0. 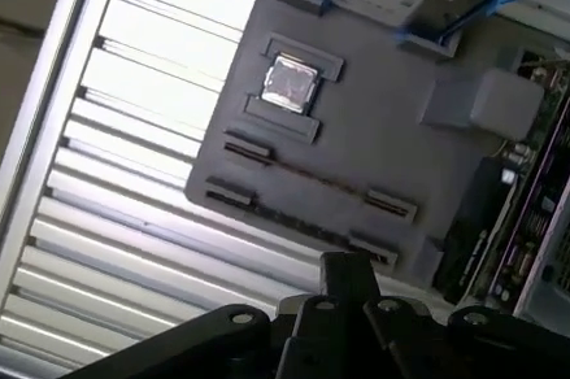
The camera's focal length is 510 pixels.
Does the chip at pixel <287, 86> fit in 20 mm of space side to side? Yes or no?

no

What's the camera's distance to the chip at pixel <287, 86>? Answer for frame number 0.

359 mm

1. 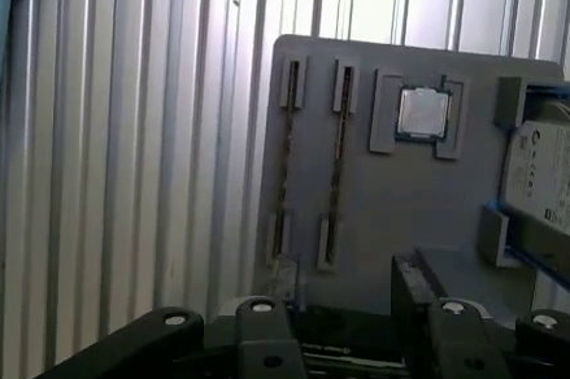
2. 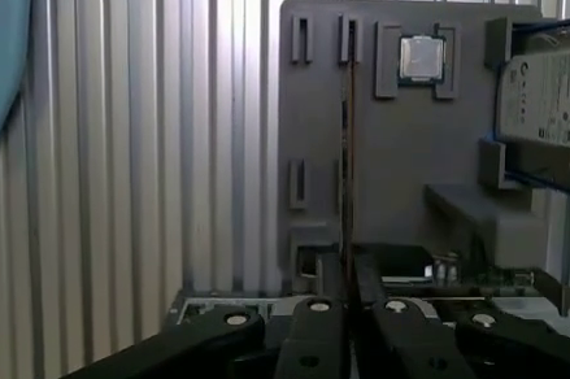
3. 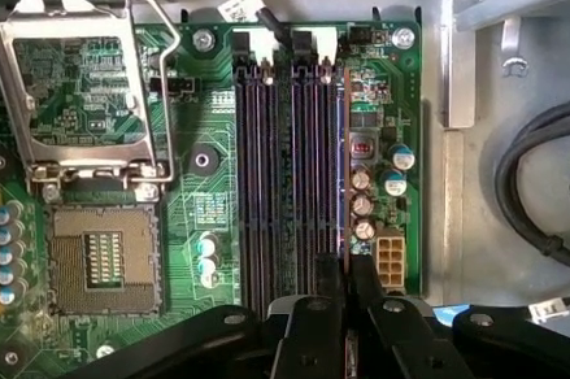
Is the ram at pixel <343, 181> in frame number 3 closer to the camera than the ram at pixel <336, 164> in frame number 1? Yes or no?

yes

